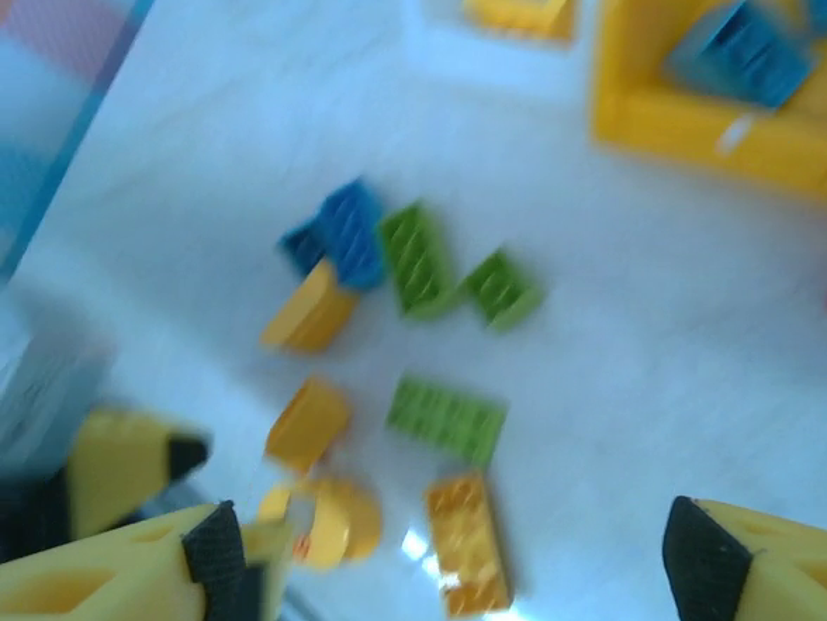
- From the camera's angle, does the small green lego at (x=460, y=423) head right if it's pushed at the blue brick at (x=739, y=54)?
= yes
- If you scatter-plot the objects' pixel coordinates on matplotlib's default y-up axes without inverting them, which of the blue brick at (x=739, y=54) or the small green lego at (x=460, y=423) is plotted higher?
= the small green lego
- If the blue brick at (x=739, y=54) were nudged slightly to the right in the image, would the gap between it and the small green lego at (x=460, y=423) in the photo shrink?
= no
